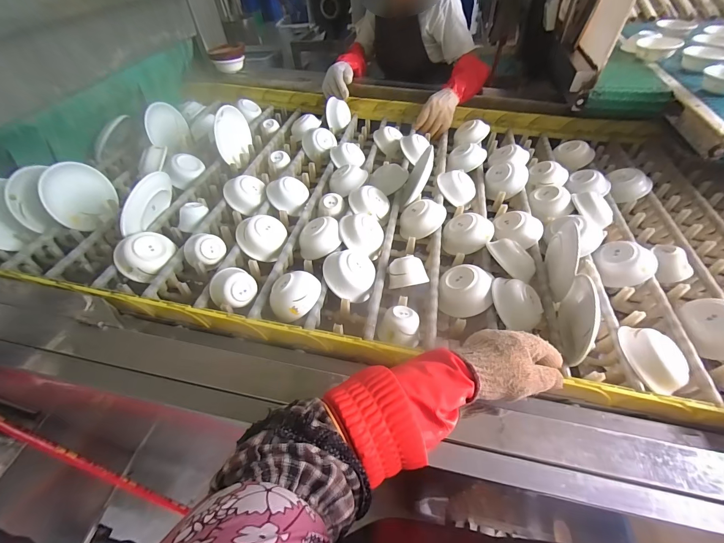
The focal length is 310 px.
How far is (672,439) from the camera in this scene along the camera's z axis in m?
0.396

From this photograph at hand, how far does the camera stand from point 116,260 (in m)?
0.611

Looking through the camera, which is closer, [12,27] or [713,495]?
[713,495]

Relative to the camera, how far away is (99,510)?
936 mm

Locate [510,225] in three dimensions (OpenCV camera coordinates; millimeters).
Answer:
(320, -98, 670)

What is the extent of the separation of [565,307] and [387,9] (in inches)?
45.64

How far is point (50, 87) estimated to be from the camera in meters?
0.695

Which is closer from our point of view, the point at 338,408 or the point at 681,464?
the point at 338,408

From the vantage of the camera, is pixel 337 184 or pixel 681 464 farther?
pixel 337 184

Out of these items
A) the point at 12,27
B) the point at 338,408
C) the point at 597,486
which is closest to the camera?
the point at 338,408

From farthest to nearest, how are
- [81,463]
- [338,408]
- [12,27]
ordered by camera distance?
[81,463] → [12,27] → [338,408]

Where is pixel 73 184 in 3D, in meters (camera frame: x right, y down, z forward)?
(-0.648, -0.195, 0.700)

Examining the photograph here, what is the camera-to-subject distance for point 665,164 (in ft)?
2.752

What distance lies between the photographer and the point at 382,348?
0.464m

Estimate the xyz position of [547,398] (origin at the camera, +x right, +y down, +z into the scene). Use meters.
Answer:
(0.264, 0.181, 0.445)

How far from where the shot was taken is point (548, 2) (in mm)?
1040

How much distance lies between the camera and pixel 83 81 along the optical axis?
0.752 metres

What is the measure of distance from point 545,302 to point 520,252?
103 millimetres

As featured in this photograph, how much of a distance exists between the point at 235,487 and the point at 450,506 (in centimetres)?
117.9

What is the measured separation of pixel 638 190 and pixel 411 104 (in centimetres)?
68.2

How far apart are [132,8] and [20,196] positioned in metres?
0.549

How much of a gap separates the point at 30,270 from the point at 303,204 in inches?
22.81

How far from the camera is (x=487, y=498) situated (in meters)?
1.086
